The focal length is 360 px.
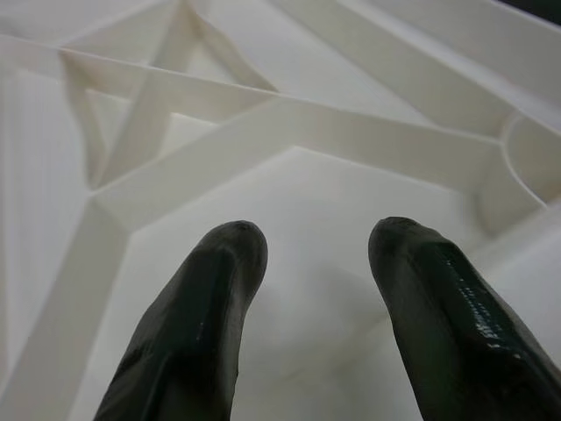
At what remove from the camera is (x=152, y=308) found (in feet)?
0.22

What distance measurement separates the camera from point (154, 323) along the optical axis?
6.3 centimetres

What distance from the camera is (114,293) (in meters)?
0.15

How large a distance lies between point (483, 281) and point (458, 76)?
0.12 metres

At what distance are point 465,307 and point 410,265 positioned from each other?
0.02m

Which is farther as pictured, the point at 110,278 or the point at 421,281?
the point at 110,278

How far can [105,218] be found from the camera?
15.0 centimetres

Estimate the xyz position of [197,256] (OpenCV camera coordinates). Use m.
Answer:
(-0.018, 0.010, 0.074)

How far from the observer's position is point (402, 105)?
178mm

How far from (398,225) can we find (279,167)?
9.0 centimetres

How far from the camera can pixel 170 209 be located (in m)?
0.16

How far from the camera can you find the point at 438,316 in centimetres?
6.3

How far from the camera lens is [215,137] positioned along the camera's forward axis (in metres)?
0.15

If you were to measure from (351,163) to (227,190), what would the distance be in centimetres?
5.9

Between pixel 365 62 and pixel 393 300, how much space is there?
0.15 m

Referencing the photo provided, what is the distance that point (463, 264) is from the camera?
0.07 m

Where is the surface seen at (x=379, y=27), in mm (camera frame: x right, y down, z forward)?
(50, -93, 183)

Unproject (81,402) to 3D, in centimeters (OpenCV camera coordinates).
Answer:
(-7.1, 6.7, 12.5)

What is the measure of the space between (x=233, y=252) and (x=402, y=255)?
0.122 ft

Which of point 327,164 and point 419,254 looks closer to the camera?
point 419,254
